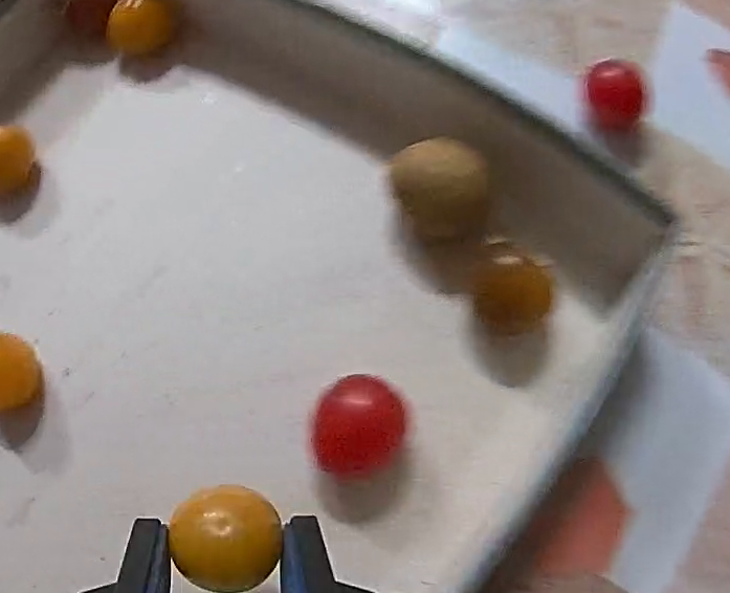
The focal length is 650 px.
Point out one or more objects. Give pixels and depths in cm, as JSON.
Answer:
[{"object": "white square tray", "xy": [174, 248], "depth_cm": 17.2}, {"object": "brown longan", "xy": [438, 182], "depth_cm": 15.3}, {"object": "red tomato", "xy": [358, 424], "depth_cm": 13.5}, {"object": "yellow tomato", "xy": [225, 537], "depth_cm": 10.5}]

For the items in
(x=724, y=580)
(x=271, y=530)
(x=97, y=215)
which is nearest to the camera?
(x=271, y=530)

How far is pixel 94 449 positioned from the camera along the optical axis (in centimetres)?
15.2

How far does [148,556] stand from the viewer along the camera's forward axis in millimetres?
95

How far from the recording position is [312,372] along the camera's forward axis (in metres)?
0.159

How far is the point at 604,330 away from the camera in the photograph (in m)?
0.161

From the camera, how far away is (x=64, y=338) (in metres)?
0.163

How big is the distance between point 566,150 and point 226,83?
0.345 feet

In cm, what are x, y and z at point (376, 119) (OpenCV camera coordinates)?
(0.5, -5.1, 18.4)

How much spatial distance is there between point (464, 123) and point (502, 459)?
85 mm

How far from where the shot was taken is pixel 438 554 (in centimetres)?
14.5

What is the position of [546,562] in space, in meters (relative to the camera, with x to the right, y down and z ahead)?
(0.048, 0.063, 0.147)

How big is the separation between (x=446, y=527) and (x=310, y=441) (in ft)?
0.131

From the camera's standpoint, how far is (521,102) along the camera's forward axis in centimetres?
14.7

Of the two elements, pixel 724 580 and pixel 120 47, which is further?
pixel 120 47

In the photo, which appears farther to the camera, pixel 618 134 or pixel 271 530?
pixel 618 134

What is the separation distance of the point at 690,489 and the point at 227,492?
121mm

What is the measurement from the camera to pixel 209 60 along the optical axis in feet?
0.642
